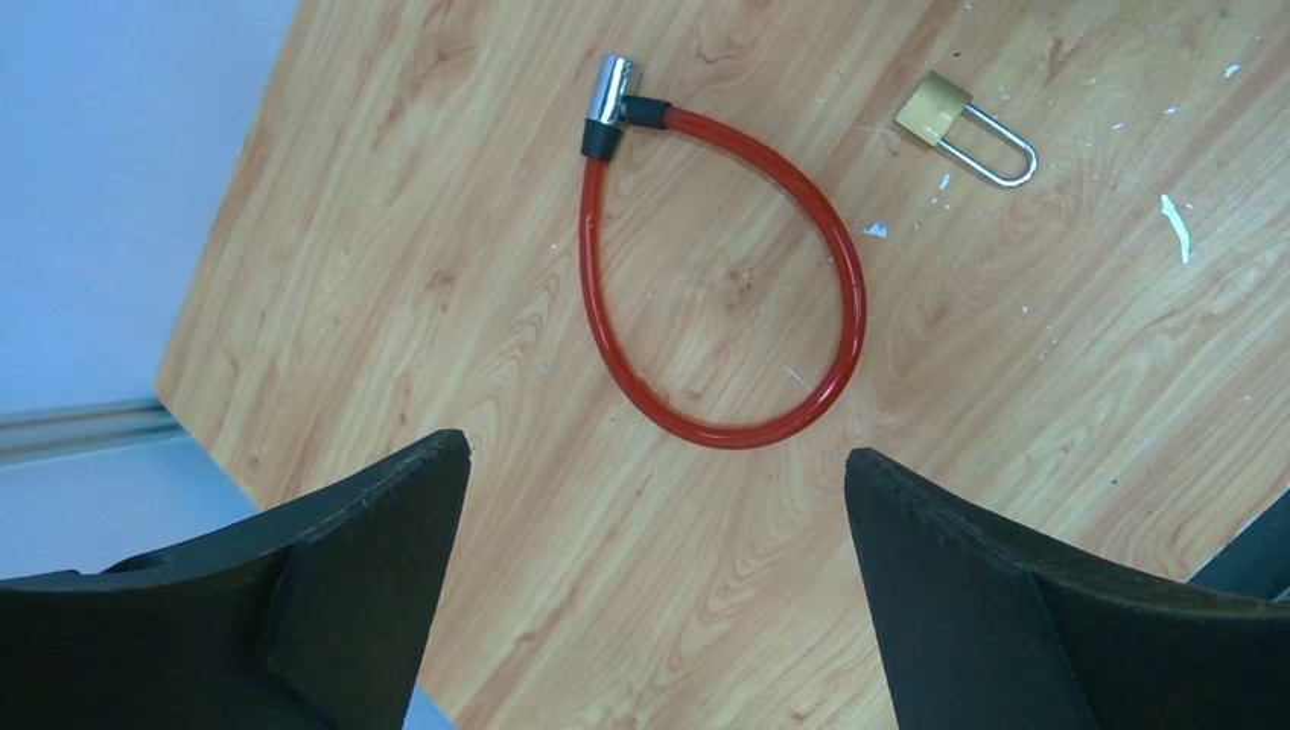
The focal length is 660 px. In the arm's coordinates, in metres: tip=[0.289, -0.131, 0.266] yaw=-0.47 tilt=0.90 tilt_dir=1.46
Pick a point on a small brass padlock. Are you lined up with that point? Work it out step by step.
Small brass padlock: pixel (937, 102)
Where the gripper would land, going straight down: (835, 387)
Offset right in the image: about 0.049 m
Offset up in the image: about 0.148 m
Image right, in the arm's axes = (cos(yaw), sin(yaw)) = (cos(-0.47), sin(-0.47)) = (0.892, -0.453)
Image up, in the arm's axes = (-sin(yaw), cos(yaw)) = (0.453, 0.892)
Move = offset right * image right + offset up * image up = 0.049 * (0.892, -0.453) + 0.148 * (0.453, 0.892) = (0.111, 0.110) m
Target = tip + move = (0.289, -0.131) + (0.111, 0.110) = (0.400, -0.021) m
Length of the move = sqrt(0.111^2 + 0.110^2) = 0.156 m
Lined up (within 0.02 m)? 0.156 >= 0.02, so no
